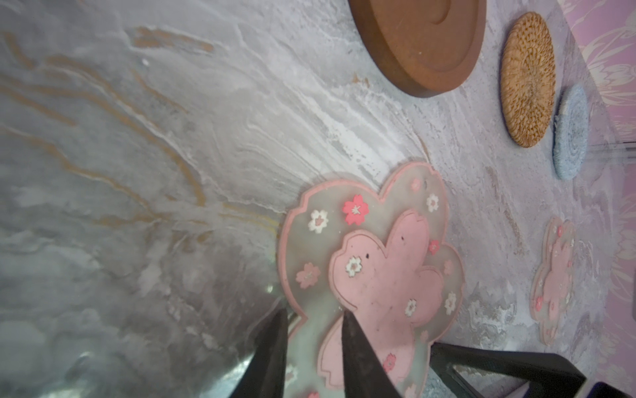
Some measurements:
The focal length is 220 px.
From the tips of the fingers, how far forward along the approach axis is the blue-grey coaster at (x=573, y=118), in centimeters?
about 21 centimeters
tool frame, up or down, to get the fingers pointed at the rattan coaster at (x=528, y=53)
up
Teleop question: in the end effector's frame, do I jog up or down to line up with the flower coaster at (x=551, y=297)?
down
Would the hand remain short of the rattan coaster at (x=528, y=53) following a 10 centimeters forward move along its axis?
yes
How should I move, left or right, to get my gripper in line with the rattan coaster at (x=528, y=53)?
right
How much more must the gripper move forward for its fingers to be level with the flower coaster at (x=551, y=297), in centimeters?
about 13 centimeters
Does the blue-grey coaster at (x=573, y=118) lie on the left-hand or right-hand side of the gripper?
right
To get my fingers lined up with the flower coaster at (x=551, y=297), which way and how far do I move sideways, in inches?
right: 12 inches
